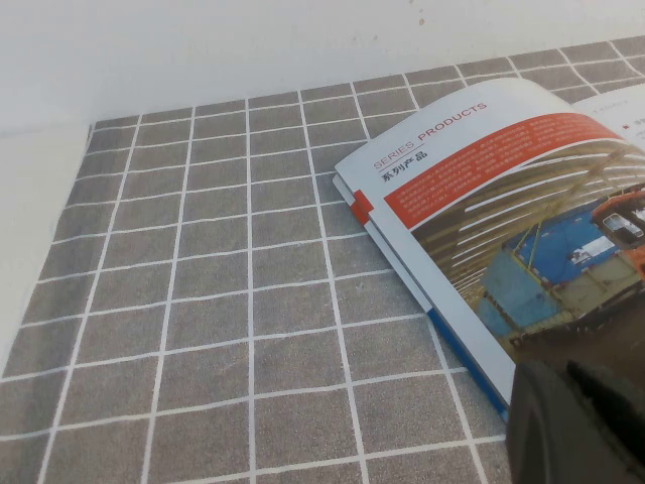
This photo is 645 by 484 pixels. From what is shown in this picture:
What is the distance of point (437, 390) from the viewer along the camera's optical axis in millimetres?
293

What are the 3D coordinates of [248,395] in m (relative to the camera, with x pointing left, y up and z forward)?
(0.038, -0.076, 0.303)

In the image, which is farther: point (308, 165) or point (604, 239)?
point (308, 165)

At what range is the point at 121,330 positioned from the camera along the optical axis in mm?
350

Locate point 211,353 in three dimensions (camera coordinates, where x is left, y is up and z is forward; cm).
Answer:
(6.1, -5.9, 32.8)

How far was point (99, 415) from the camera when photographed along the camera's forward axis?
0.998ft

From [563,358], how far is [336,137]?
0.278 m

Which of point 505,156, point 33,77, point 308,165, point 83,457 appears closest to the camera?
point 83,457

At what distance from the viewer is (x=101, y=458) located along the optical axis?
285 mm

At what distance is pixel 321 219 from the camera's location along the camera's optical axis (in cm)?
41.2

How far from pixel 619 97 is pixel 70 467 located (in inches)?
18.31

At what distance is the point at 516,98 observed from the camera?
16.55 inches

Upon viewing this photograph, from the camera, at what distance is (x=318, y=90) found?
566mm

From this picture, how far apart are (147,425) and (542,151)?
27.3cm

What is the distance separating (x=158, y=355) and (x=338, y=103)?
301 mm

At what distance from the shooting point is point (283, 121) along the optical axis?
52.7cm

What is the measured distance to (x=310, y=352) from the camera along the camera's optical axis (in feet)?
1.052

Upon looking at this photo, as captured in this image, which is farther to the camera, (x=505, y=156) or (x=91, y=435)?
(x=505, y=156)

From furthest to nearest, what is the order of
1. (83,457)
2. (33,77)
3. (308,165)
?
1. (33,77)
2. (308,165)
3. (83,457)

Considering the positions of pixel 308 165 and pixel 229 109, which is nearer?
pixel 308 165

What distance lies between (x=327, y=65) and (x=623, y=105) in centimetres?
25.1

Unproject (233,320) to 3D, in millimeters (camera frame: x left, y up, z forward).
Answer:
(52, -43, 346)

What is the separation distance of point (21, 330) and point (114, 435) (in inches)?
4.26
